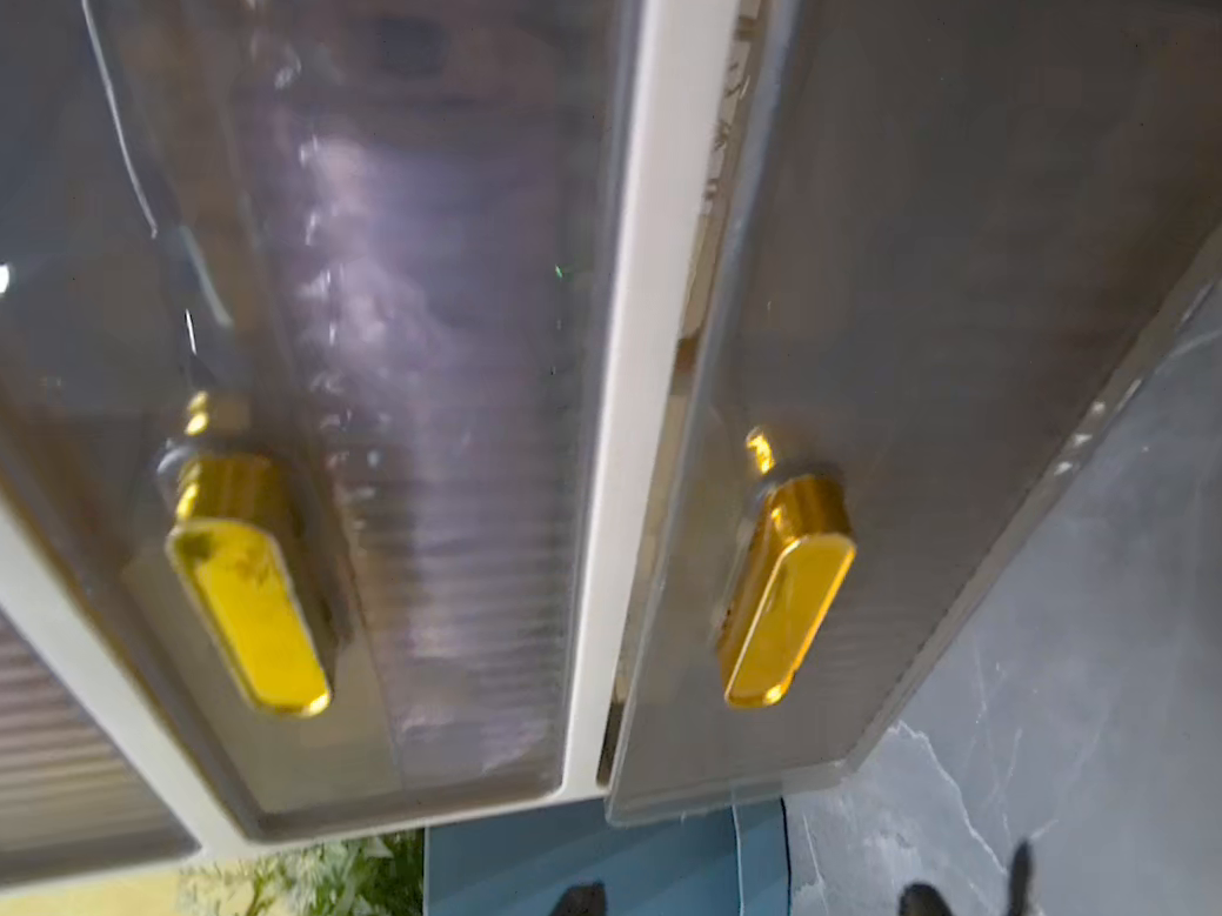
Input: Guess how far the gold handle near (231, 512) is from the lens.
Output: Depth: 96 millimetres.
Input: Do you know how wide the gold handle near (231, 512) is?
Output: That'd be about 15 millimetres.
